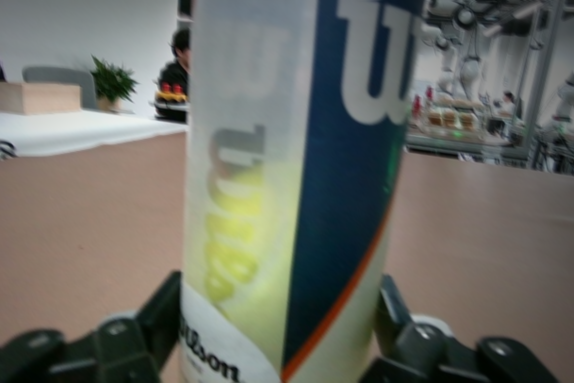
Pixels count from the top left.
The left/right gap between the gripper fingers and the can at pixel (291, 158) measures 0.7cm to the right.
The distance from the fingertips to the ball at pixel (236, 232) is 7.6cm.
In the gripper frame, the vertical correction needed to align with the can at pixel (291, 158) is 6.9cm up.
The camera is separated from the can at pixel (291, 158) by 9.6cm.
